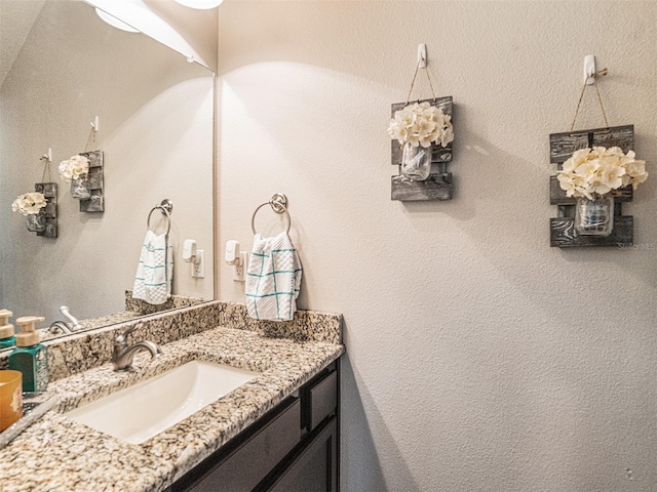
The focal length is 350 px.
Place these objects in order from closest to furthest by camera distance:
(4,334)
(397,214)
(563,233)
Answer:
(4,334)
(563,233)
(397,214)

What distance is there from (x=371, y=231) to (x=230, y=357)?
64cm

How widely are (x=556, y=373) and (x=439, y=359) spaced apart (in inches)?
13.0

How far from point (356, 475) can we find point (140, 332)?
0.92 metres

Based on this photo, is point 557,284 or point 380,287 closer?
point 557,284

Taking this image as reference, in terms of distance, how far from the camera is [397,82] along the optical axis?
3.92 ft

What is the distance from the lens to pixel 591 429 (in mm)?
995

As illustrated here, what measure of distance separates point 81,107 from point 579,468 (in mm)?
1837

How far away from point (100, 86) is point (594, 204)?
1510mm

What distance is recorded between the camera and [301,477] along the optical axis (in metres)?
1.03

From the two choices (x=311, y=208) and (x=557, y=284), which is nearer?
(x=557, y=284)

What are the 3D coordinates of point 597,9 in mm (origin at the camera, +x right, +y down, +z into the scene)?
(753, -662, 972)

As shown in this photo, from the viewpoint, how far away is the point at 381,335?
4.03 feet

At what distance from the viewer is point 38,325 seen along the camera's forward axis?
97 centimetres

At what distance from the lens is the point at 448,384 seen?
45.1 inches

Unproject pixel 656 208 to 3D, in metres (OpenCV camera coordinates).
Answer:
(0.88, -0.10, 0.93)

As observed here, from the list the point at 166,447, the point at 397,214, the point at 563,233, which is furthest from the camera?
the point at 397,214

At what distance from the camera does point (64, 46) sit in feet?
3.39

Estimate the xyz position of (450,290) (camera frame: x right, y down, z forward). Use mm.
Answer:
(398, 146, 1139)

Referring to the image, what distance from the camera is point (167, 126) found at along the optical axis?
137 centimetres

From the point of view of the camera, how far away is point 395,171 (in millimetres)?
1197

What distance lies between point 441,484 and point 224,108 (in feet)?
5.43

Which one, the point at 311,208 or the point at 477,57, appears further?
the point at 311,208
